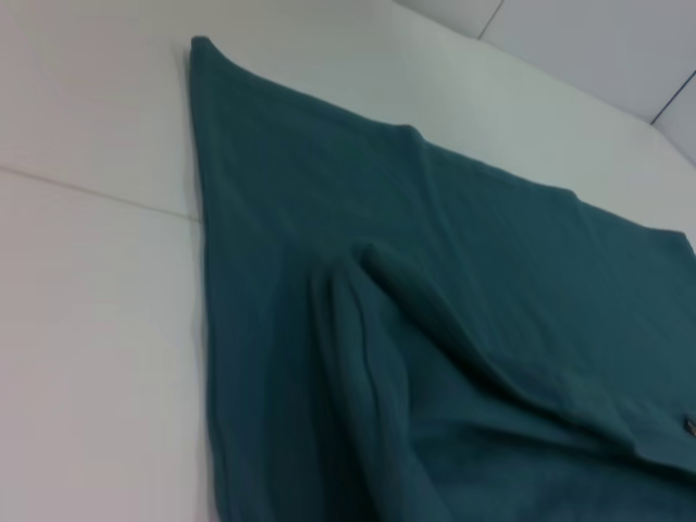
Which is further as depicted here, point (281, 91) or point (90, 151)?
point (281, 91)

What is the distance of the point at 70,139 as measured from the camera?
330mm

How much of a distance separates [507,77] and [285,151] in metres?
0.54

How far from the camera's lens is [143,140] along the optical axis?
0.36 m

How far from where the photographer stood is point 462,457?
0.30m

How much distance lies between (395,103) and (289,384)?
38.4 cm

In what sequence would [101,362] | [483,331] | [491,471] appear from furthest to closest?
[483,331] > [491,471] > [101,362]

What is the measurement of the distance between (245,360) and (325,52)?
1.328ft

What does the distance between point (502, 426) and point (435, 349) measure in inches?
1.98

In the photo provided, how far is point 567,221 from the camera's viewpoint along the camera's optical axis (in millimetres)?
588

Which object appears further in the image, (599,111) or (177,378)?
(599,111)

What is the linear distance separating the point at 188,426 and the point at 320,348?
8.0 cm

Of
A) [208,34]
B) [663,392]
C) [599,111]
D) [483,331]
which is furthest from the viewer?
[599,111]

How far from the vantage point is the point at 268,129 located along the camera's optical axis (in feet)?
1.43

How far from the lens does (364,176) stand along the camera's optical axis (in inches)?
18.03

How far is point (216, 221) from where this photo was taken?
0.34 metres

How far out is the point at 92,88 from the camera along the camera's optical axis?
0.37 meters

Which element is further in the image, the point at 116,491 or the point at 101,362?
the point at 101,362

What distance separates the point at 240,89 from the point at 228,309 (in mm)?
213

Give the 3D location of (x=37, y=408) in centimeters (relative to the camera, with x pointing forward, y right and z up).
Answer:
(21.9, -9.9, -4.7)

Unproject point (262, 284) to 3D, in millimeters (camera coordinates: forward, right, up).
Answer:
(318, -38, -9)

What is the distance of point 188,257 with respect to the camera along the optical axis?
1.014ft

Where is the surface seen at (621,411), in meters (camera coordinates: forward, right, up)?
(0.392, 0.164, -0.086)
